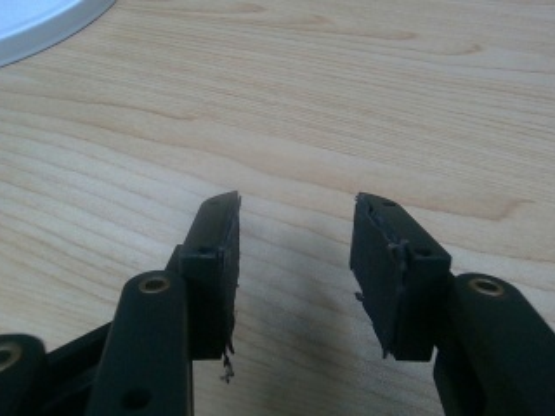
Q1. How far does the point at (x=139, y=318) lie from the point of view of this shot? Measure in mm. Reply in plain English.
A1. The point at (x=139, y=318) has a depth from the camera of 61 millimeters.

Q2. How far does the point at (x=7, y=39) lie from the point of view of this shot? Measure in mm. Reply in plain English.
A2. The point at (x=7, y=39) has a depth from the camera of 174 millimeters.

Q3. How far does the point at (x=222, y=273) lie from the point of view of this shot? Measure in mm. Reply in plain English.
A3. The point at (x=222, y=273) has a depth from the camera of 74 millimeters.

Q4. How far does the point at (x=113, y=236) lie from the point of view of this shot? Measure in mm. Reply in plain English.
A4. The point at (x=113, y=236) has a depth from the camera of 130 millimeters.

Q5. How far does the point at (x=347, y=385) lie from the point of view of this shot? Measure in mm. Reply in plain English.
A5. The point at (x=347, y=385) has a depth from the camera of 108 millimeters.

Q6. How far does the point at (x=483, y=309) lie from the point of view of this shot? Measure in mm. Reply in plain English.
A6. The point at (x=483, y=309) has a depth from the camera of 64 millimeters.

